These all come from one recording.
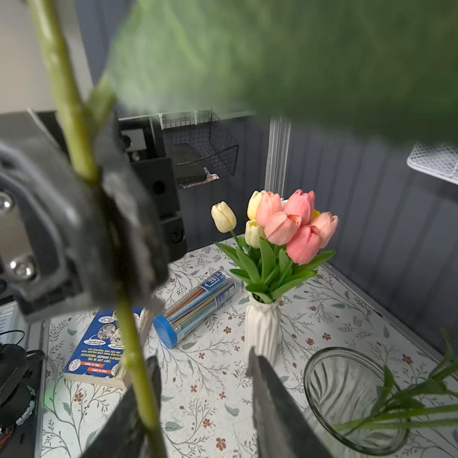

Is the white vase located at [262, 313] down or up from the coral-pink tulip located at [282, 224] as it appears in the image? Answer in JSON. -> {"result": "down"}
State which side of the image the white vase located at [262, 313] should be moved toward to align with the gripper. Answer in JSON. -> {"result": "left"}
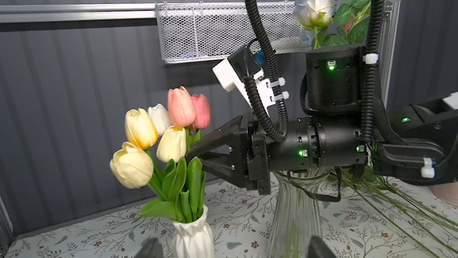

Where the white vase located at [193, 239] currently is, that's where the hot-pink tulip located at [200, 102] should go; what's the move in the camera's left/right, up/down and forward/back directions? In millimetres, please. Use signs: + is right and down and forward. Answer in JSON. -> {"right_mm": -15, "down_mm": 176, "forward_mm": 37}
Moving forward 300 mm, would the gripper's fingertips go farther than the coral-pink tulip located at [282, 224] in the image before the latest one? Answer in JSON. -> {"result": true}
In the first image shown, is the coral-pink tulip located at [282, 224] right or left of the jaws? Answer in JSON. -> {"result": "right"}
